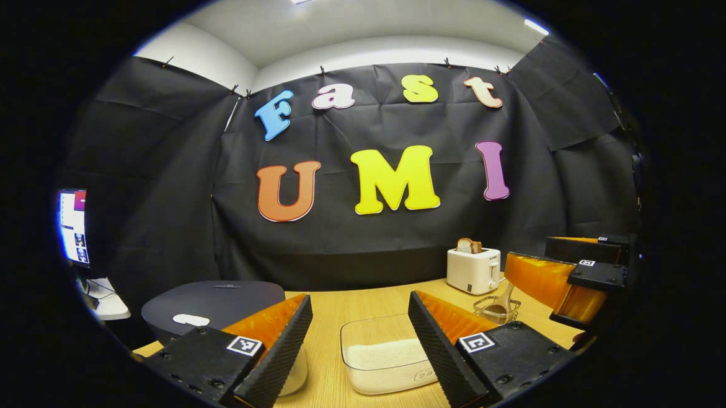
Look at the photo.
Query: Please report the distance between the lens and the white toaster at (473, 269). Answer in metres. No need to be exact.
Result: It's roughly 0.47 m from the lens.
Query: I'd like the distance from the camera to the surface at (423, 95). Answer in metres. No need to be exact.
Result: I'd say 0.76 m.
Query: What distance separates the surface at (469, 84) from the camera (metres)? No need to be exact.
Result: It's 0.72 m away.
Query: From the camera, how far is the surface at (216, 171) (metres)? No need to be exact.
Result: 0.82 m, roughly.
Query: distance camera the surface at (473, 327)
Answer in metres. No need to be exact.
Result: Somewhere near 0.08 m.
Query: Report the depth value at the surface at (385, 125). Answer in metres. No need to be exact.
Result: 0.78 m or so.
Query: Checking: how far is the surface at (323, 194) from my camera right now (metres)? No need to be exact.
Result: 0.79 m or so.
Query: Please tell me the depth of the surface at (411, 119) as seen from the camera. Answer in metres. No need to be exact.
Result: It's 0.76 m away.
